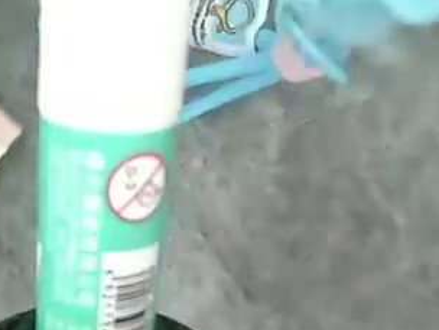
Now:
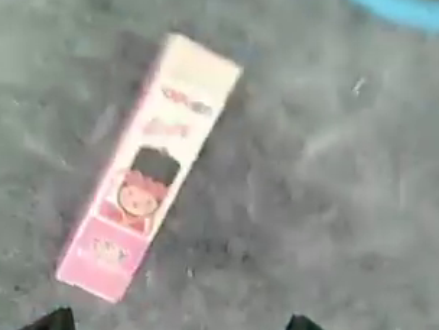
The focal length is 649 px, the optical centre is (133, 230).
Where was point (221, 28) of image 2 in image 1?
[21, 102]
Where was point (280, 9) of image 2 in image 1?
hidden
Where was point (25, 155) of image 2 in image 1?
out of view
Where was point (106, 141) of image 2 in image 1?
out of view
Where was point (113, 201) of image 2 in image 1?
out of view
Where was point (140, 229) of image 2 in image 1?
out of view
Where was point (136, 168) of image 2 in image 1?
out of view
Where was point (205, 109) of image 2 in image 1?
out of view
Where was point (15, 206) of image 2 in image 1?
out of view
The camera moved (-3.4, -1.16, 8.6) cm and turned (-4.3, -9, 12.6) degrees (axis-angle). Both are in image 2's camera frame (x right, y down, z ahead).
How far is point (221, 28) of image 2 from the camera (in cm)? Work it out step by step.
Same point in image 1: (21, 102)
Lens distortion: small
With the camera's turn undone = (21, 102) rotated by (4.3, 9, -12.6) degrees = (92, 70)
Disparity in x = 92 - 221 = -129 px
Pixels from centre = 92 - 133 = -41 px
Depth = (focal length × move right - pixels from centre × move ahead) / disparity = (649 × (-3.4) - (-41) × 8.6) / (-129) = (-2206.6 - (-352.6)) / (-129) = -1854 / (-129) = 14.4 cm
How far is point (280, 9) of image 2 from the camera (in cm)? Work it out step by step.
Same point in image 1: hidden, so can't triangulate
Estimated depth ≈ 14.4 cm
